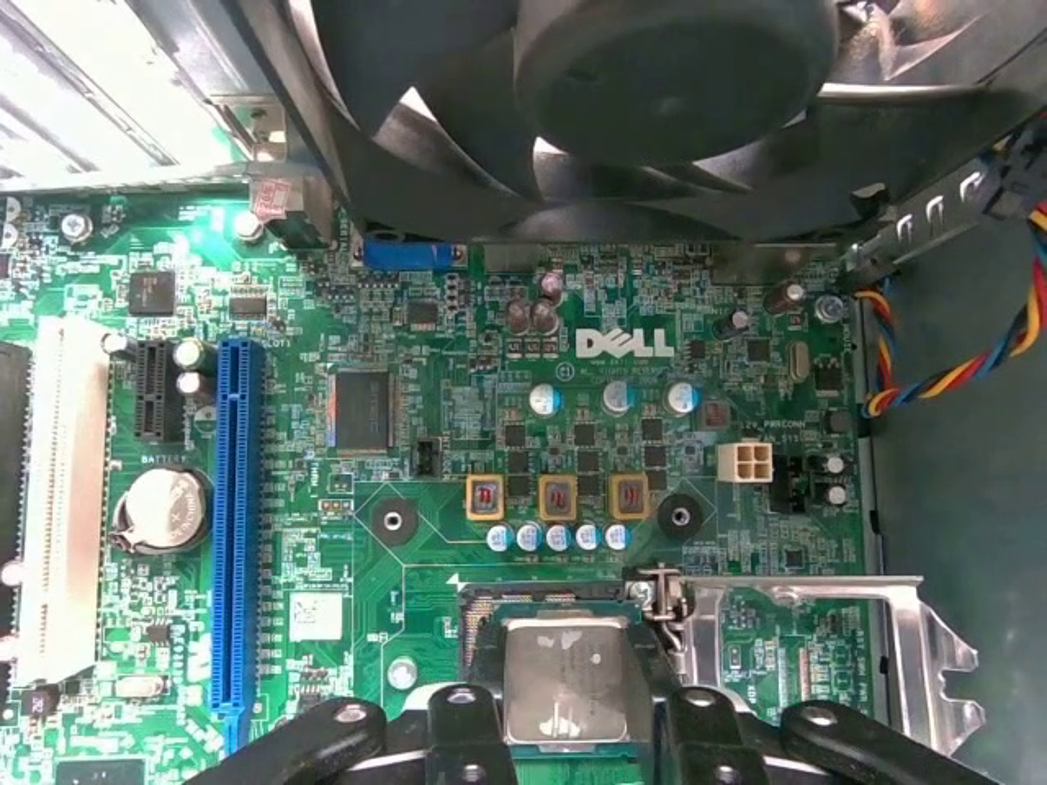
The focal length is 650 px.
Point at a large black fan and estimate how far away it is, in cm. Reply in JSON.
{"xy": [655, 100], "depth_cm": 7.7}
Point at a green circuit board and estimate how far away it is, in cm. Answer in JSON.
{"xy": [409, 473], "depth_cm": 16.8}
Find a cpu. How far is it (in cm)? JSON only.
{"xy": [563, 679], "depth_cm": 13.9}
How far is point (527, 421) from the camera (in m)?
0.17
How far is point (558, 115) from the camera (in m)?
0.08
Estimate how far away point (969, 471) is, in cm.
14.6
